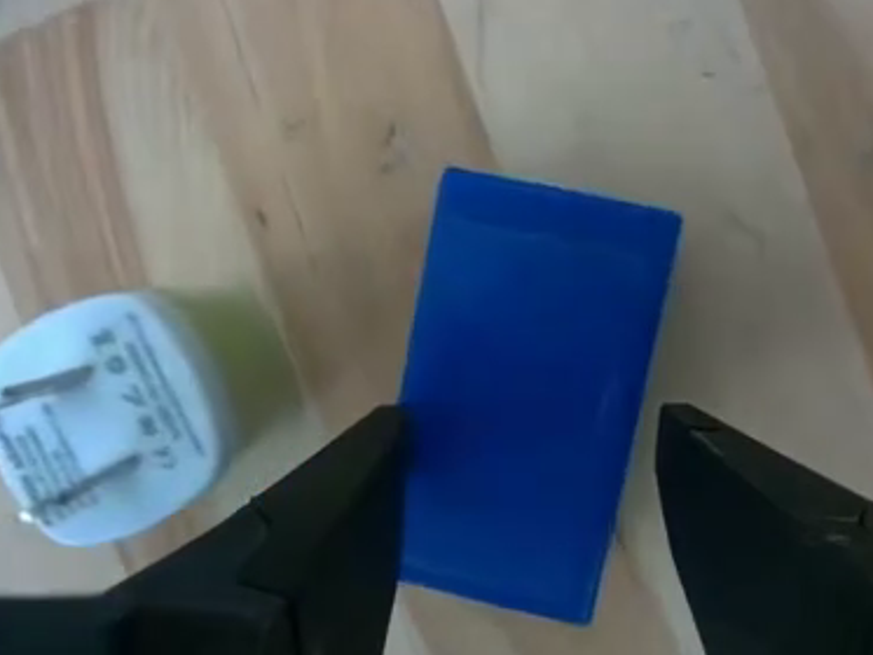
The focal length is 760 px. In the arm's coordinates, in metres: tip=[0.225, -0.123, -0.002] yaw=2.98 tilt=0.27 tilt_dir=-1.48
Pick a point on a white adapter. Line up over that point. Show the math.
White adapter: pixel (99, 408)
Where the gripper would land: (537, 431)
Offset right in the image ≈ -0.057 m
Offset up in the image ≈ 0.006 m
Image right, in the arm's axes = (cos(yaw), sin(yaw)) = (cos(2.98), sin(2.98)) = (-0.987, 0.161)
Image up, in the arm's axes = (-sin(yaw), cos(yaw)) = (-0.161, -0.987)
Move = offset right × image right + offset up × image up = -0.057 × (-0.987, 0.161) + 0.006 × (-0.161, -0.987) = (0.055, -0.015) m
Goal = tip + move = (0.225, -0.123) + (0.055, -0.015) = (0.280, -0.138) m
Length of the move = √(0.055² + (-0.015)²) = 0.057 m
Lined up to begin with (within 0.02 m)? 0.057 ≥ 0.02, so no
